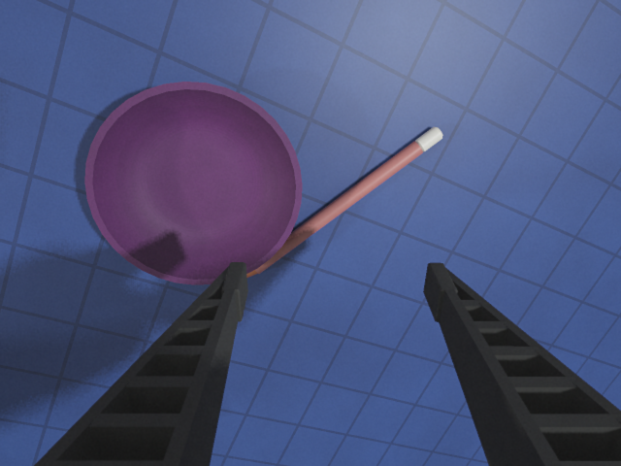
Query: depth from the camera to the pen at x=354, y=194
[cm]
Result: 21.6 cm.
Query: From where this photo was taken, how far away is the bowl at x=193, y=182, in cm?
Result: 20.3 cm.
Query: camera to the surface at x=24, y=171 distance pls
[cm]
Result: 19.2 cm.
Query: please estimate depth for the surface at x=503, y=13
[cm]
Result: 20.3 cm.
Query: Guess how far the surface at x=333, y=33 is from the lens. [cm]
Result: 19.3 cm.
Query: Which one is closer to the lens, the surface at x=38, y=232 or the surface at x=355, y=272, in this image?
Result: The surface at x=38, y=232.
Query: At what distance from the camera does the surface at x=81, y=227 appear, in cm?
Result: 20.6 cm.
